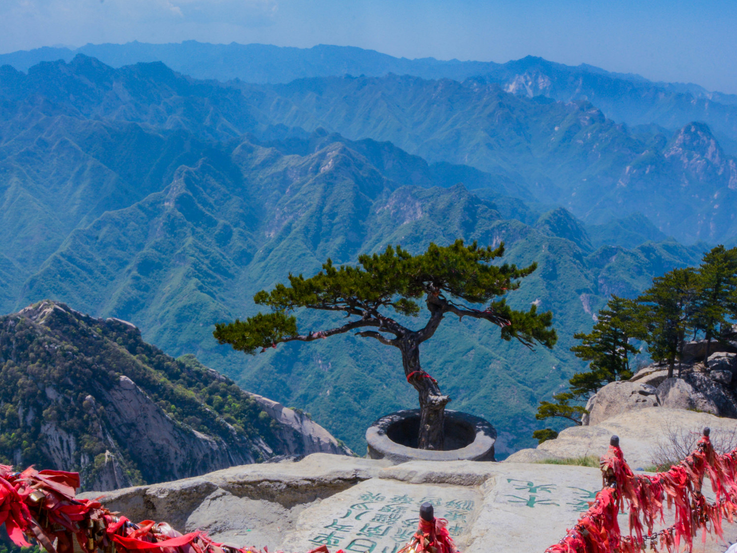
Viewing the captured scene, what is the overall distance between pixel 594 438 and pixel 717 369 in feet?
52.5

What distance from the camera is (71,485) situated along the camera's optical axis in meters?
2.85

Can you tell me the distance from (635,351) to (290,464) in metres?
25.3

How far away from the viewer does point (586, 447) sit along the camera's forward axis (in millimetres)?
11958

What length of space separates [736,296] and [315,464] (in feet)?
74.1

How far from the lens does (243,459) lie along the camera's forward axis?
54.8 m

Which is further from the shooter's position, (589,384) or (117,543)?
(589,384)

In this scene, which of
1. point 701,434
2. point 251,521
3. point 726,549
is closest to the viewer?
point 726,549

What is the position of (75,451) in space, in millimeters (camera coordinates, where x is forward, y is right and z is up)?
(43147, -22523, -13457)

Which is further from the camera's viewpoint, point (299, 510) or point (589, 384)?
point (589, 384)

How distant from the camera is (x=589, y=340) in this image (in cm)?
3170

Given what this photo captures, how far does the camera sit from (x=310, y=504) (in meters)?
9.16

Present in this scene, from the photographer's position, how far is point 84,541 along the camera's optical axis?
279 cm

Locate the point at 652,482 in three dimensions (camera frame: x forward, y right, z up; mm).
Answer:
(6539, 3355, -2428)

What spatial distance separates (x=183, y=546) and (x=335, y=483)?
6.87 meters

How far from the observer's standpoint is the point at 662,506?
286 inches

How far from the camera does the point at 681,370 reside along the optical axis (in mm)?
24384

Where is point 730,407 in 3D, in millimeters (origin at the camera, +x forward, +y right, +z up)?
(21723, 14243, -5145)

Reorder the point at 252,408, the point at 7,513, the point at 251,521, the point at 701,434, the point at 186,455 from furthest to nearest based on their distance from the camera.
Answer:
1. the point at 252,408
2. the point at 186,455
3. the point at 701,434
4. the point at 251,521
5. the point at 7,513

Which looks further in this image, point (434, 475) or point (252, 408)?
point (252, 408)

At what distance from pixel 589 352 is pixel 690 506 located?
26235mm

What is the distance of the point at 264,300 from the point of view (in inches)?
558

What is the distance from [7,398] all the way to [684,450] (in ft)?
165
